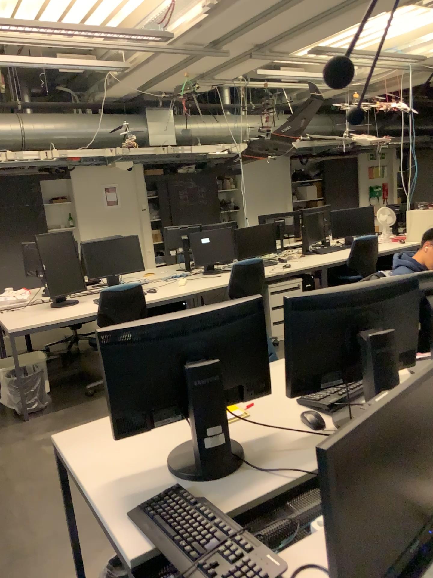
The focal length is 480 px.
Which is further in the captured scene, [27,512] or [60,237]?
[60,237]

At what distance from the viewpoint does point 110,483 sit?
144 centimetres

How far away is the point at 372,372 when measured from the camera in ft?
5.31

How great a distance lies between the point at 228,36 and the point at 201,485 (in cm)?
359

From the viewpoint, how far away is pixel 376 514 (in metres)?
0.94

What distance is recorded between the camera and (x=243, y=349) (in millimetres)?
1571

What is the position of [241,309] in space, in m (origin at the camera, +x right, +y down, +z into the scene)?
(0.08, 0.09, 1.56)

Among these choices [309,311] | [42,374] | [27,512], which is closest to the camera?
[309,311]

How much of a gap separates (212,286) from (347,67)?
393 cm

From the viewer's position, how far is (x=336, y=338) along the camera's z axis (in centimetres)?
161

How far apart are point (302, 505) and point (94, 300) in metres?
3.06

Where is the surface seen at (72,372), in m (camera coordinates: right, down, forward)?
(-1.27, 0.80, 4.26)

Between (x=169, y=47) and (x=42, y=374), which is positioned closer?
(x=42, y=374)

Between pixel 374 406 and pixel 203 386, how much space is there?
597mm

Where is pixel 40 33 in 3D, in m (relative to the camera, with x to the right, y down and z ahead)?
(-1.22, -1.74, 3.36)

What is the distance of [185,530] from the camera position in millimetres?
1174

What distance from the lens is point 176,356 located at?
4.81ft

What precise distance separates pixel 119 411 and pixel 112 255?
127 inches

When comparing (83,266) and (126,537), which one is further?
(83,266)

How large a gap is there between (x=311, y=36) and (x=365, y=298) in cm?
332

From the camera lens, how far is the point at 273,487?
4.47 feet

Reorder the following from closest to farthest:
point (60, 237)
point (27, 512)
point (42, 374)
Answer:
point (27, 512) < point (42, 374) < point (60, 237)

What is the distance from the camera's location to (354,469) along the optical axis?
0.88m
